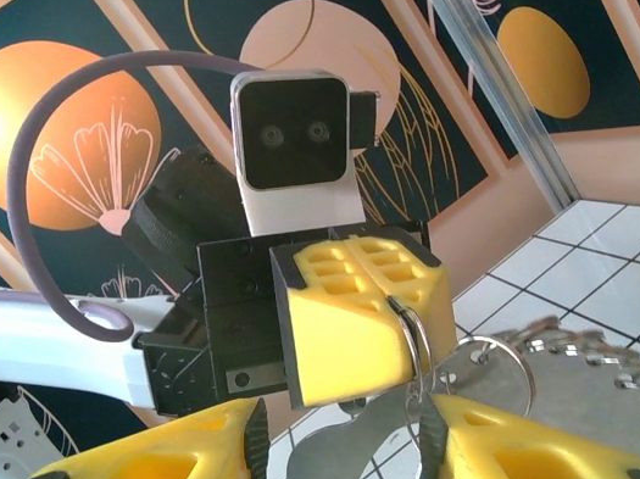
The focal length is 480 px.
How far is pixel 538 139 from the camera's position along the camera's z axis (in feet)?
2.60

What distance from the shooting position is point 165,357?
0.28m

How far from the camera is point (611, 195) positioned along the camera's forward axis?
741mm

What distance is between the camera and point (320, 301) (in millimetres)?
130

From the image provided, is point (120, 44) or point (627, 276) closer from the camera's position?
point (627, 276)

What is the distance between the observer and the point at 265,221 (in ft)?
0.65

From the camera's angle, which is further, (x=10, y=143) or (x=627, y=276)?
(x=10, y=143)

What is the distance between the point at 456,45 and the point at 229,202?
64.4 cm

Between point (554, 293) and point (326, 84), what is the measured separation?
1.799 feet

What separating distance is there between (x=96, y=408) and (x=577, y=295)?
2.349ft

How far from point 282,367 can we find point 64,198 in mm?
625

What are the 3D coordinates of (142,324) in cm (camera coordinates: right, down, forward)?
(-11.4, 5.5, 31.0)

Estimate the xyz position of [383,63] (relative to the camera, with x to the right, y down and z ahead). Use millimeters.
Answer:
(100, -275, 754)

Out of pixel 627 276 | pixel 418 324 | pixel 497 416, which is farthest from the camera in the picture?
pixel 627 276

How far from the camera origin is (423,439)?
0.09m

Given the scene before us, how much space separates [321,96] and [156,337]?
0.596ft

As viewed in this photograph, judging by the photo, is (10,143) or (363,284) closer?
(363,284)

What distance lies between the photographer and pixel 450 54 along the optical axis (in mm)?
769

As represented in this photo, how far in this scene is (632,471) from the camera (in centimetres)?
6.0

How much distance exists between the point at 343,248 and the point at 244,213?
0.11 m

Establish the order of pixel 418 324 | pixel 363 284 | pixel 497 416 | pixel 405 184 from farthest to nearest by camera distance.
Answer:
pixel 405 184 > pixel 363 284 > pixel 418 324 > pixel 497 416

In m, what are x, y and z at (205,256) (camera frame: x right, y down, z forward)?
(-0.043, 0.006, 0.181)

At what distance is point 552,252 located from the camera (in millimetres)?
699
